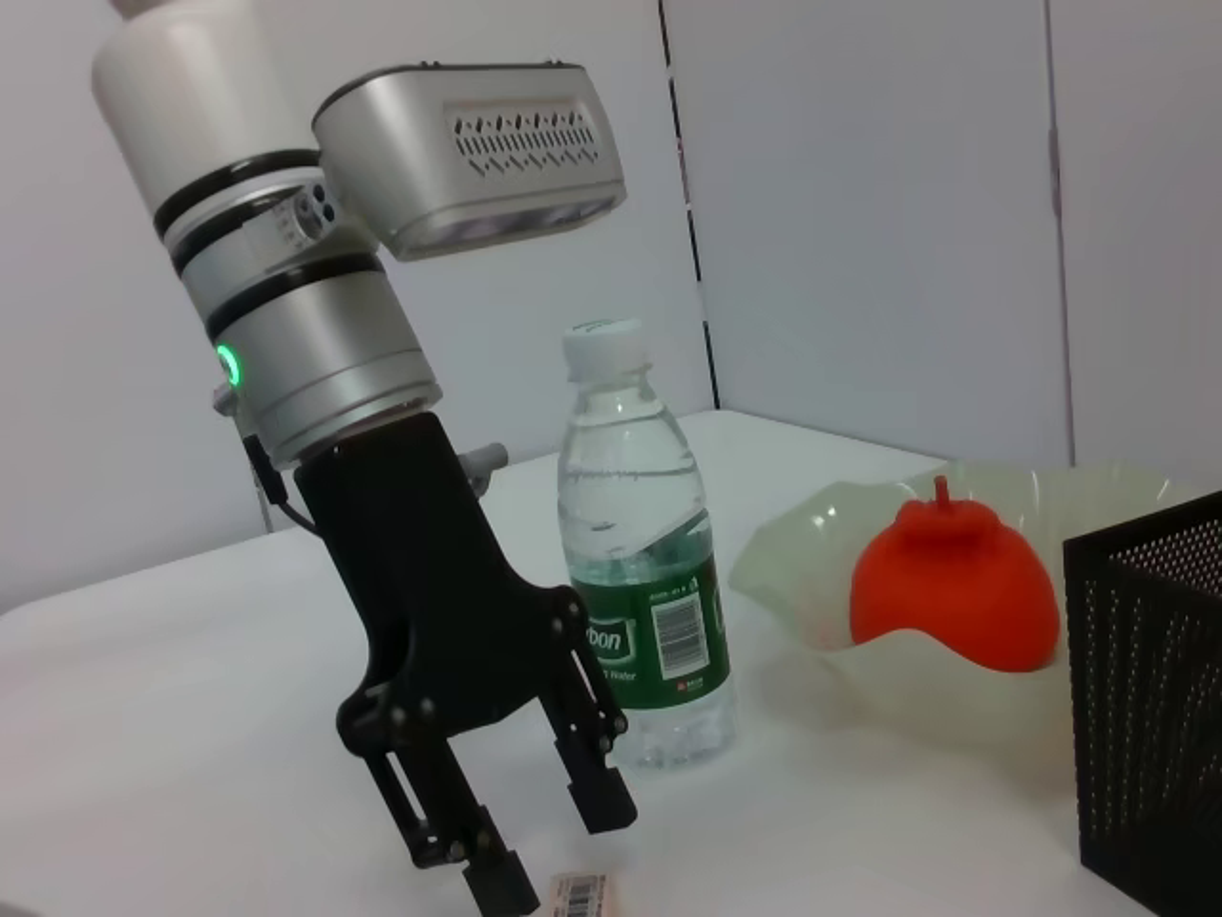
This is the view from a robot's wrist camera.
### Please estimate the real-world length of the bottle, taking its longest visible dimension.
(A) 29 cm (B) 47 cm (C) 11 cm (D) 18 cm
D

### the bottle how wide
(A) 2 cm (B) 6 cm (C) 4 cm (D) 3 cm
B

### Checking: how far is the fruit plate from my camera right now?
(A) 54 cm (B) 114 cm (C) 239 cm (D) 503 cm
A

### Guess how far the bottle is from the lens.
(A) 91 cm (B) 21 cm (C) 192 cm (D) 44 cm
D

